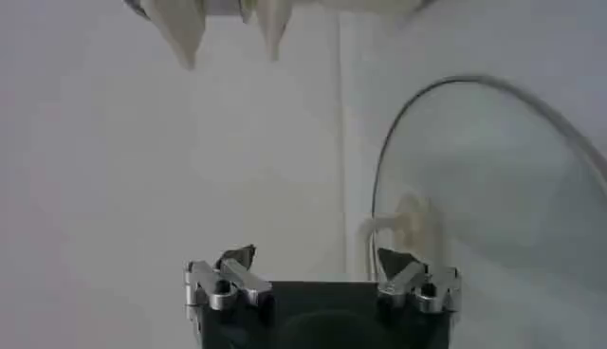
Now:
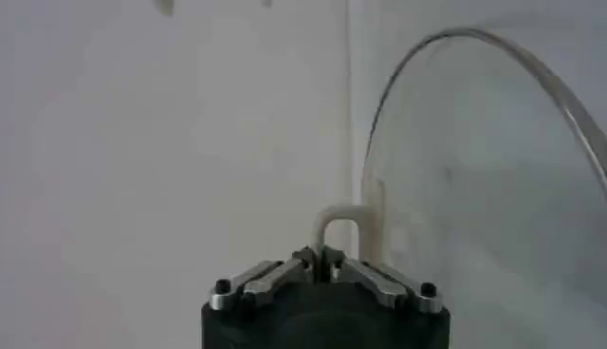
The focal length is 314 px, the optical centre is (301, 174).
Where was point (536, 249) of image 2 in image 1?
[497, 276]
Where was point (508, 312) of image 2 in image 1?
[478, 333]
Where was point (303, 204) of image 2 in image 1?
[291, 229]
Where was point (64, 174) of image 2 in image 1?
[53, 203]
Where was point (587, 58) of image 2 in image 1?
[525, 119]
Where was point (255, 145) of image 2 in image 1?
[244, 173]
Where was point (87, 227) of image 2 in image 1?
[75, 255]
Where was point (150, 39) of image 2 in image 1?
[144, 73]
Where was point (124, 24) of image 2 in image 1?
[119, 58]
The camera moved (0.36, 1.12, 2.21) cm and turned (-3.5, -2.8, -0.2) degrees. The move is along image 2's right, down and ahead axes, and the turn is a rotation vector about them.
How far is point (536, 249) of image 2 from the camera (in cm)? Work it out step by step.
In image 1: (497, 276)
Lens distortion: small
With the camera's turn undone = (497, 276) rotated by (3.5, 2.8, 0.2) degrees = (515, 259)
Disparity in x = 515 - 536 = -21 px
Pixels from centre = 515 - 301 = 214 px
Depth = (focal length × move right - pixels from centre × move ahead) / disparity = (314 × 0.36 - 214 × 2.21) / (-21) = (113.04 - 472.94) / (-21) = -359.9 / (-21) = 17.1 cm
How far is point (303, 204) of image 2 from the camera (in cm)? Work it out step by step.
In image 1: (291, 229)
Lens distortion: small
With the camera's turn undone = (291, 229) rotated by (3.5, 2.8, 0.2) degrees = (306, 209)
Disparity in y = 209 - 204 = 5 px, too small to triangulate
Depth ≈ 50.3 cm
